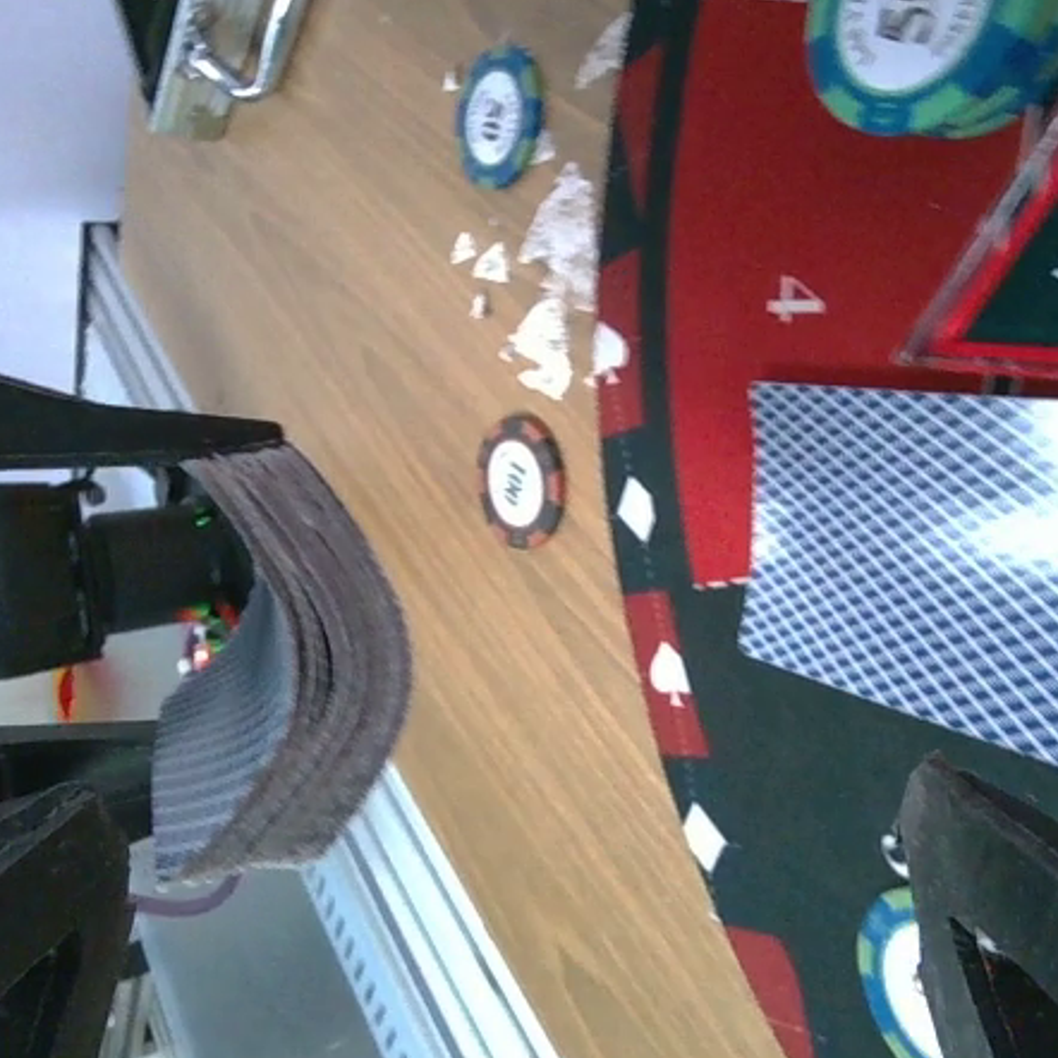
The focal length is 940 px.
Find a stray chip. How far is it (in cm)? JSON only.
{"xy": [520, 463], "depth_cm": 27.9}
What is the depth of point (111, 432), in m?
0.143
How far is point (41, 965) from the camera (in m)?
0.082
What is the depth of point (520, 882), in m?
0.309
